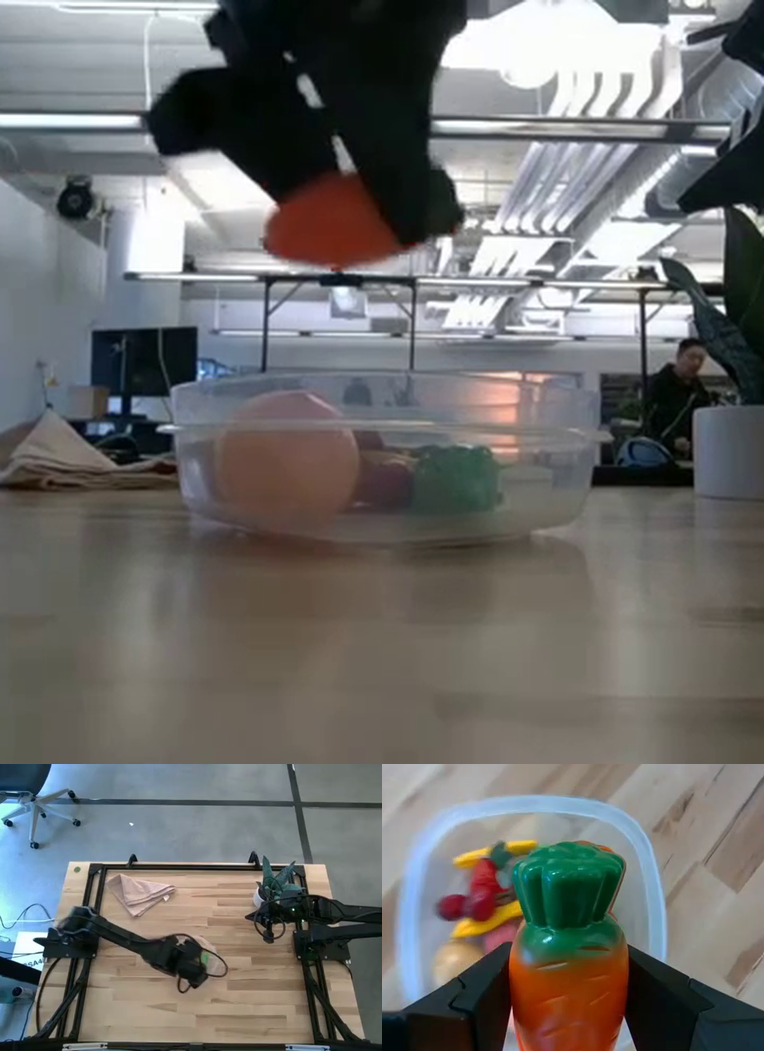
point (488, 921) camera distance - 18.5 centimeters
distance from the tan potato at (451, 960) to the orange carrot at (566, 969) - 13.0 centimeters
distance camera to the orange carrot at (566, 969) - 7.5 centimeters
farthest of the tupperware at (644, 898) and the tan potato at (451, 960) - the tupperware
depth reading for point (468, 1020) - 5.2 centimeters
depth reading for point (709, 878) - 24.2 centimeters
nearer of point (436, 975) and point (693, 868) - point (436, 975)
